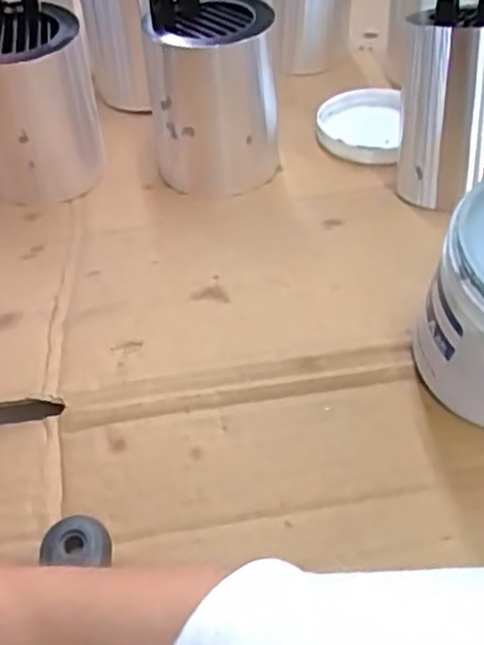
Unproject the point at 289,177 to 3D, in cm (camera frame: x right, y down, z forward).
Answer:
(3.6, -10.9, 53.6)

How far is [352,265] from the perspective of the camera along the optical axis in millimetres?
401

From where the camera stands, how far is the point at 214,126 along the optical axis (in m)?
0.48

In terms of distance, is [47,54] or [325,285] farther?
[47,54]

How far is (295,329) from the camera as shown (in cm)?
33.9

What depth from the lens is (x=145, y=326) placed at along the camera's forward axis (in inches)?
14.01

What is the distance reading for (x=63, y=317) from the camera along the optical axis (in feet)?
1.20

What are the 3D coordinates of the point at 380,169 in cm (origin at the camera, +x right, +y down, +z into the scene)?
(10.1, -11.2, 52.5)

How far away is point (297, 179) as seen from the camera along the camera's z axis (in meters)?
0.53

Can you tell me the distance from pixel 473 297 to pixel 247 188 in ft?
0.95

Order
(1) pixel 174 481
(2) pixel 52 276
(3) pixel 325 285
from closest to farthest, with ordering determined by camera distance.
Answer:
(1) pixel 174 481 < (3) pixel 325 285 < (2) pixel 52 276

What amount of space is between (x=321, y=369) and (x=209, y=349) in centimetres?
5.3

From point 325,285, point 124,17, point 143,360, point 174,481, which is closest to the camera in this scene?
point 174,481

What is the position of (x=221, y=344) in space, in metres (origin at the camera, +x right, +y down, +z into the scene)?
(-0.009, 0.010, 0.334)

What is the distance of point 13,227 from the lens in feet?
1.64

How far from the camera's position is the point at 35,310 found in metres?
0.38

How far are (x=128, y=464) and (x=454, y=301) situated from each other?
147 millimetres

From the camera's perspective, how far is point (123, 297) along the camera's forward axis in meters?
0.39

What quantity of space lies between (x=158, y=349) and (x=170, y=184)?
0.22m

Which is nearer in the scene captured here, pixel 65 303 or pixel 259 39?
pixel 65 303

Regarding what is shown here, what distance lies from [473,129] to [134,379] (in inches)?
10.65

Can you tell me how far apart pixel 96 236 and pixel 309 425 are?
23.8 cm

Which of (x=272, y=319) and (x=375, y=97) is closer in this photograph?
(x=272, y=319)
